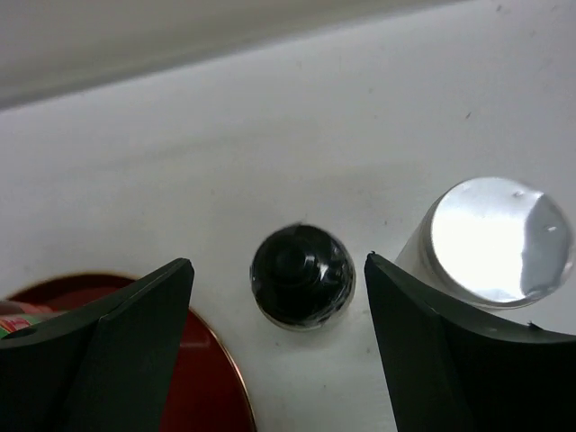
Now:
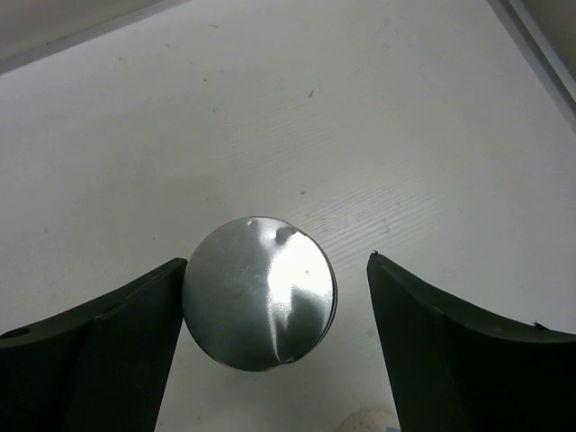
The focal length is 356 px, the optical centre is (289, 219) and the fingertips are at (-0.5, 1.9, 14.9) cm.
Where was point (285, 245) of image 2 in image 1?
[527, 203]
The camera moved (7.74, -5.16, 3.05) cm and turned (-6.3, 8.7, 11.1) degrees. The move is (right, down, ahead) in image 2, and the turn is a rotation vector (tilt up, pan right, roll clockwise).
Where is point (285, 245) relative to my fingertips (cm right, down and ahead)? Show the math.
In image 1: (527, 203)
Lens distortion: small
With the camera's turn undone = (527, 203) rotated by (6.3, -8.7, -11.1) degrees = (449, 129)
Disparity in x = 449 − 285 = 164 px
Pixels from centre = 449 − 289 = 160 px
Depth = (focal length × move right − pixels from centre × move ahead) / disparity = (356 × 7.74 − 160 × 3.05) / 164 = (2755.44 − 488) / 164 = 2267.44 / 164 = 13.8 cm
Right of the camera = (x − centre x) × depth / focal length = (285 − 289) × 13.8 / 356 = -0.2 cm
Down from the camera = (y − centre y) × depth / focal length = (245 − 219) × 13.8 / 356 = 1.0 cm
From the fingertips = (right, down, depth) − fingertips = (-0.2, 1.0, 13.8) − (-0.5, 1.9, 14.9) = (0.3, -0.9, -1.1) cm
Would closing now pinch that exact spot? maybe
